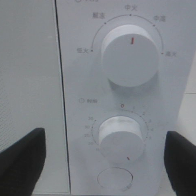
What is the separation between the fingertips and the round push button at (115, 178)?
roughly 10.4 centimeters
